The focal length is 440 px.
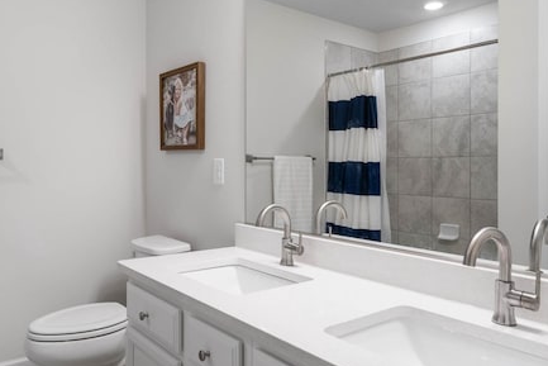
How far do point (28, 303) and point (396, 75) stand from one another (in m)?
2.24

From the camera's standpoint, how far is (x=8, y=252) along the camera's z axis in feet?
7.66

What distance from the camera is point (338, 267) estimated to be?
153cm

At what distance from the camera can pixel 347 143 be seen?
5.17ft

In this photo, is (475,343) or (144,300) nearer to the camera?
(475,343)

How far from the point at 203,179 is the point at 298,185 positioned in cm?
71

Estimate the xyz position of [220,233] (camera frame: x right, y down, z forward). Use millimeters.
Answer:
(-265, 248, 2197)

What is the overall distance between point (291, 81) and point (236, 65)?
0.39 metres

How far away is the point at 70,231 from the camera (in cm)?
254

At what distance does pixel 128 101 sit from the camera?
8.97ft

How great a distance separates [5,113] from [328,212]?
1.82m

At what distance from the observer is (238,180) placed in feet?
6.81

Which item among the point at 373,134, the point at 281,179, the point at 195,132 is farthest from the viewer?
the point at 195,132

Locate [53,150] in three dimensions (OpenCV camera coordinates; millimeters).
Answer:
(-1244, -187, 2458)

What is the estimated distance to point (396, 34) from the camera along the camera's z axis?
1389 millimetres

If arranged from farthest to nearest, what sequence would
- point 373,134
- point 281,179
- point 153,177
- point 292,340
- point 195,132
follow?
point 153,177, point 195,132, point 281,179, point 373,134, point 292,340

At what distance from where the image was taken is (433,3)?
131 centimetres

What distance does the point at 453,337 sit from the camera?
1038 mm

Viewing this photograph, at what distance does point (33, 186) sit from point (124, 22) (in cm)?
113

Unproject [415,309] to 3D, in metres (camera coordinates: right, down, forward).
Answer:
(0.35, 0.31, 1.13)

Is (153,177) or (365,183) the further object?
(153,177)

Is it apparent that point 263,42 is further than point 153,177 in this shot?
No

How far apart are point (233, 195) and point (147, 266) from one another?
2.09 ft
